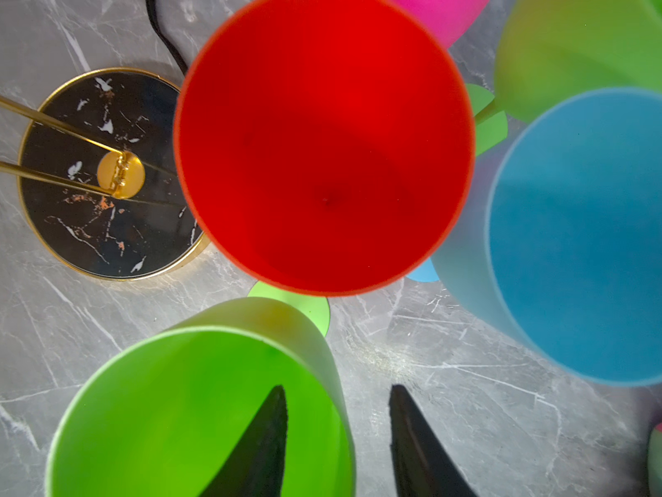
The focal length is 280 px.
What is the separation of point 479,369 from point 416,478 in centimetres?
21.9

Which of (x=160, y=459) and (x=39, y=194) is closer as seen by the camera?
(x=160, y=459)

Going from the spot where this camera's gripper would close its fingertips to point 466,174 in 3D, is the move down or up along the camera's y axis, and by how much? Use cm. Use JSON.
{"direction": "up", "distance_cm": 6.9}

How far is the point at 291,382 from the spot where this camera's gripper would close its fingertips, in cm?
8.2

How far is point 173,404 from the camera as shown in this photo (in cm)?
12.3

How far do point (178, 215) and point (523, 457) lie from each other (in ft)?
1.180

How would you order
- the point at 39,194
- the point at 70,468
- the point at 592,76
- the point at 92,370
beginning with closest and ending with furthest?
the point at 70,468 < the point at 592,76 < the point at 39,194 < the point at 92,370

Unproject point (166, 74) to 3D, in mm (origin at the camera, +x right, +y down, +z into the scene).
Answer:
(-139, -138, 238)

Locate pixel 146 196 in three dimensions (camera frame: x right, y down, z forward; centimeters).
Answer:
(-14.3, -3.8, 22.1)

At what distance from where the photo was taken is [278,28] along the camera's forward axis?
0.277ft

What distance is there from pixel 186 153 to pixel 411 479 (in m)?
0.101

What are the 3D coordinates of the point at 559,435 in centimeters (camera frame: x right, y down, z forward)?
(21.1, 16.0, 25.3)

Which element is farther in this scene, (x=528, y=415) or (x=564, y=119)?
(x=528, y=415)

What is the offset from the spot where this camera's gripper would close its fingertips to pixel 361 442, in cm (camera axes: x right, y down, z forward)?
(2.4, 11.2, 15.4)

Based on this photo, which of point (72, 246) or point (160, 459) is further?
point (72, 246)

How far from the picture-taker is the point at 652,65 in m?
0.088

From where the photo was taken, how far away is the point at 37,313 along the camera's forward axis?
243mm

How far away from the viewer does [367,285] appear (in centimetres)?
7.9

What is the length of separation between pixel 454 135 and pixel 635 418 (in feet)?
1.146

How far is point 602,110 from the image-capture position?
0.086 m

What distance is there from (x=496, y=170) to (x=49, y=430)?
1.215ft

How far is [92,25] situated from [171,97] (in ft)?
0.331

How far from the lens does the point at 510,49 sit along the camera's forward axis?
0.130 metres

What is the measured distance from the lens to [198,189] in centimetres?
8.1

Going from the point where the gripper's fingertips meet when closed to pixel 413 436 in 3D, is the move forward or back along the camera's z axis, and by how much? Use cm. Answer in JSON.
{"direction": "back", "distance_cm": 2.2}

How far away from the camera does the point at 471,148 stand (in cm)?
7.8

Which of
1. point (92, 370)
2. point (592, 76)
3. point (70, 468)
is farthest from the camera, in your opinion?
point (92, 370)
